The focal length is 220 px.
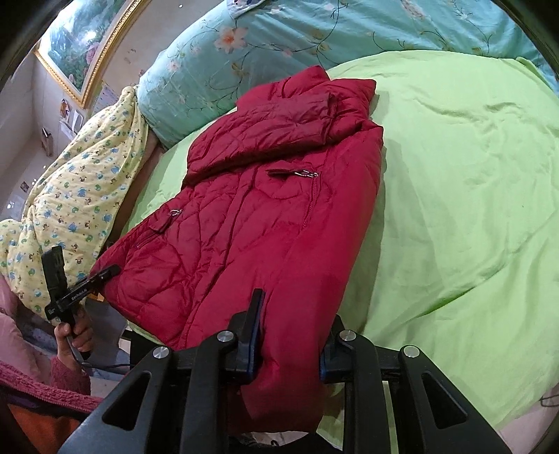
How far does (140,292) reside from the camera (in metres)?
0.26

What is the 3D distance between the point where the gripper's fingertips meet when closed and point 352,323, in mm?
80

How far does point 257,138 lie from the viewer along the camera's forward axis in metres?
0.34

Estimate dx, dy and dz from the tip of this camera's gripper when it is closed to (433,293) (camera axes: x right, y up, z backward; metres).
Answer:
(0.121, -0.008, -0.011)

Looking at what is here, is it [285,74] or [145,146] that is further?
[145,146]

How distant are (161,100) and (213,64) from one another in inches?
11.48

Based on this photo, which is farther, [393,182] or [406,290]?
[393,182]

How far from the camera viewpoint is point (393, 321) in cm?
14.9

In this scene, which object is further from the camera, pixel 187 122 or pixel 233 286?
pixel 187 122

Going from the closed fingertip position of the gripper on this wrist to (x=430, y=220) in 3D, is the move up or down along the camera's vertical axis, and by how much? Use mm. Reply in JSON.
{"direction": "up", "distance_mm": 54}

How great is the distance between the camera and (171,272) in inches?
11.46

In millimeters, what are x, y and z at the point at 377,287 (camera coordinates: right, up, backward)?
(83, -44, -176)

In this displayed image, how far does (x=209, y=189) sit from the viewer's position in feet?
1.33

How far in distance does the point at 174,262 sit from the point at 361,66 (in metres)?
0.61

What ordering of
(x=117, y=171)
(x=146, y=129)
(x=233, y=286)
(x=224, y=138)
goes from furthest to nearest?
(x=146, y=129)
(x=117, y=171)
(x=224, y=138)
(x=233, y=286)

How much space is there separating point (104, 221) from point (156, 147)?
478 mm

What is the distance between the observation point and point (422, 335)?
0.13m

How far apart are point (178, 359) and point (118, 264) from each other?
36.1 cm

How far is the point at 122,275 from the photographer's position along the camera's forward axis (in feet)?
0.95

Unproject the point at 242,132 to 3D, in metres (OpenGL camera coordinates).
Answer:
(-0.077, 0.202, -0.367)

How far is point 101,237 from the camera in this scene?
21.07 inches

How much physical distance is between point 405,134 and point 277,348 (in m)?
0.32

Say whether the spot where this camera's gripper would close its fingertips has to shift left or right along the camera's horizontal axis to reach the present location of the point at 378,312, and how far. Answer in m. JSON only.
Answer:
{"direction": "right", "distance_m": 0.080}

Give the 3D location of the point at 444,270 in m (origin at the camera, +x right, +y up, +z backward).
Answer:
(0.137, -0.027, -0.144)

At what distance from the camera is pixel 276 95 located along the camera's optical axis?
17.72 inches

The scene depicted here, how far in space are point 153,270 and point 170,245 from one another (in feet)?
0.21

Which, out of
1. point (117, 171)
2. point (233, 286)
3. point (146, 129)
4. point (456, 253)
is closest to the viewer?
point (456, 253)
